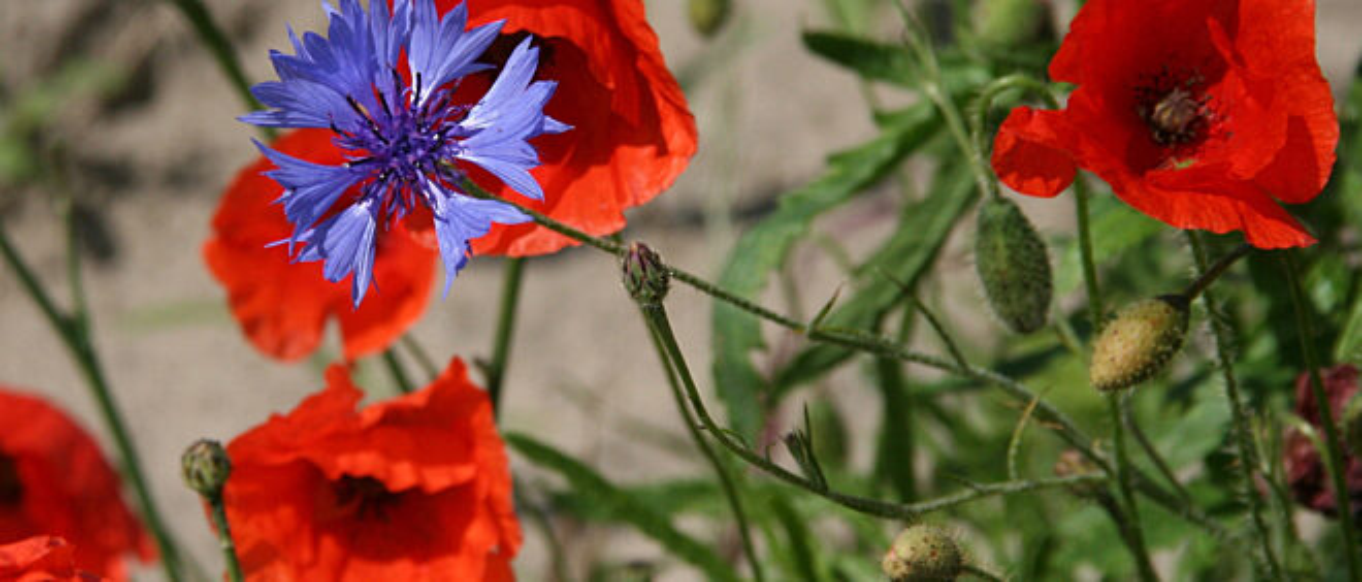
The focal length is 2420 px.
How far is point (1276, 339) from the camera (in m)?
0.417
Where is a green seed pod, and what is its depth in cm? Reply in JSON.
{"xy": [1012, 267], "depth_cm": 36.7}
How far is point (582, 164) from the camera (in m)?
0.366
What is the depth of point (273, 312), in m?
0.449
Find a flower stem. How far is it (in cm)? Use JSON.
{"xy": [504, 331], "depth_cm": 43.0}
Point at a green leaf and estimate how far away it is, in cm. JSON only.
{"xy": [779, 244], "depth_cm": 40.5}
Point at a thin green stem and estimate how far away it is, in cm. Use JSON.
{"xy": [816, 488], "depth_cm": 32.5}
